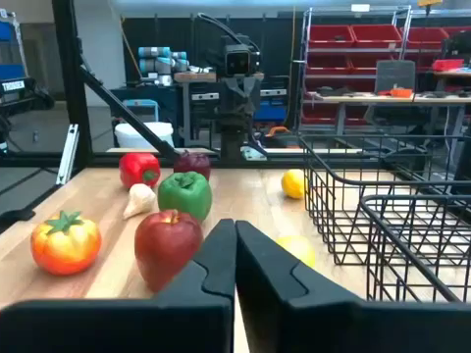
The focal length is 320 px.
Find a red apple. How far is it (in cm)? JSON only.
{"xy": [169, 233], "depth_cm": 32.3}
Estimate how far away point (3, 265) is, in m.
0.404
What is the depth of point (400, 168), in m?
0.700
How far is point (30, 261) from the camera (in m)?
0.410
